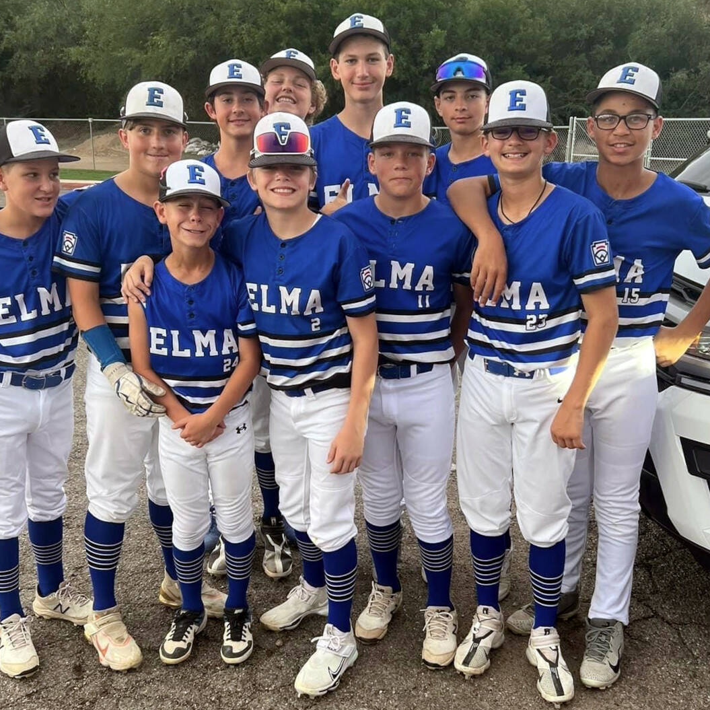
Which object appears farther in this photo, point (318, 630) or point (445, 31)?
point (445, 31)

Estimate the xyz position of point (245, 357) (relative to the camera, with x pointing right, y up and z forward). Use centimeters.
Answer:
(-42, -1, 272)

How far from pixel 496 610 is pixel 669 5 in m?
32.6

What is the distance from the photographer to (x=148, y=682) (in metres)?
2.68

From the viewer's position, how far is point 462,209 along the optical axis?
8.80ft

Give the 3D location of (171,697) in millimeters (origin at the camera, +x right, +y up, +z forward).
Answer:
(-671, -1248, 2595)

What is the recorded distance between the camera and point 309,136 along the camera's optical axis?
270 centimetres

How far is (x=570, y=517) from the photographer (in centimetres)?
298

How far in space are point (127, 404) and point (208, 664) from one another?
1.08 m

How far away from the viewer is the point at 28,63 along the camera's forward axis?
31.5 meters

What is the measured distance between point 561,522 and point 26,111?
38.6 metres

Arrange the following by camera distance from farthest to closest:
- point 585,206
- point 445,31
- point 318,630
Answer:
point 445,31
point 318,630
point 585,206

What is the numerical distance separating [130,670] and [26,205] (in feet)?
5.95

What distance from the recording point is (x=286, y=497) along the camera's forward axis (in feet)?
9.46

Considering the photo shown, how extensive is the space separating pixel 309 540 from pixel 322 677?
0.56m

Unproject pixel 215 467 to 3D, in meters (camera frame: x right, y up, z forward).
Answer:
(-0.54, -0.44, 2.77)

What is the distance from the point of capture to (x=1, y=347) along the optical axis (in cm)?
264

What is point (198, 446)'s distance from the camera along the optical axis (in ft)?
8.90

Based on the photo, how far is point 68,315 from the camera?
279 centimetres

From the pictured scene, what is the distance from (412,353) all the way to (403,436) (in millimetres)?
338

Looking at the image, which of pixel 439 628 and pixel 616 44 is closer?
pixel 439 628

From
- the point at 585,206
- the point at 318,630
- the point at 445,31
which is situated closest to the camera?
the point at 585,206
